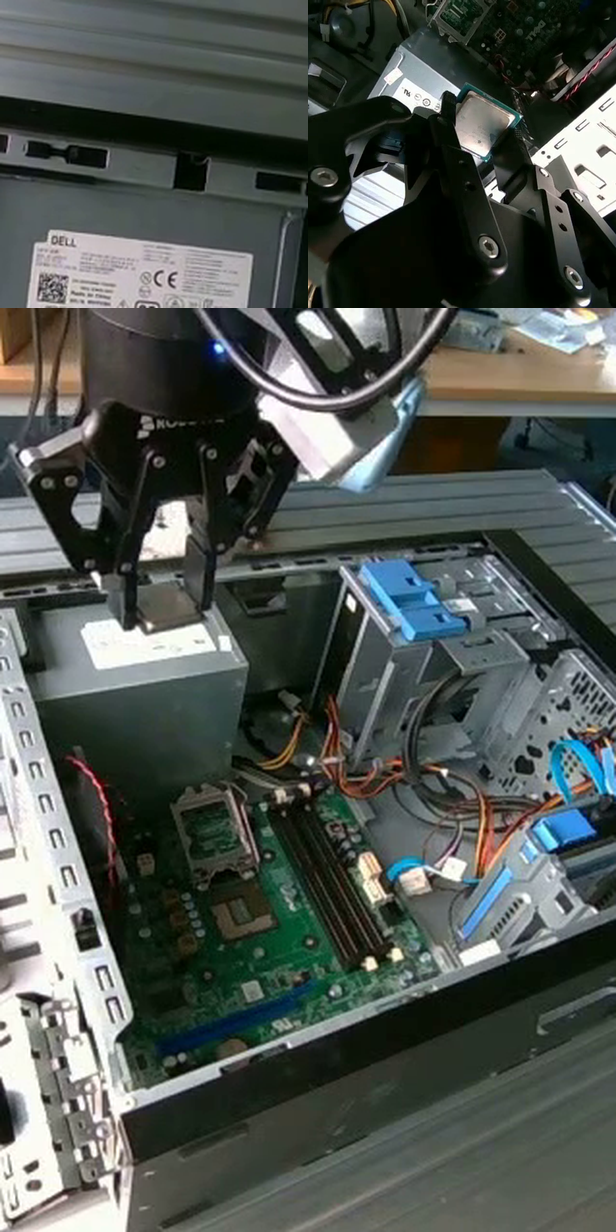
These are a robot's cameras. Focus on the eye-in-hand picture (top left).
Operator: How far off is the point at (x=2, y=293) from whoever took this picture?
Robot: 20.8 centimeters
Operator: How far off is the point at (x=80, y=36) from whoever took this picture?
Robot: 39.0 centimeters
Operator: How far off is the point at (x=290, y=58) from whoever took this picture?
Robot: 41.0 centimeters
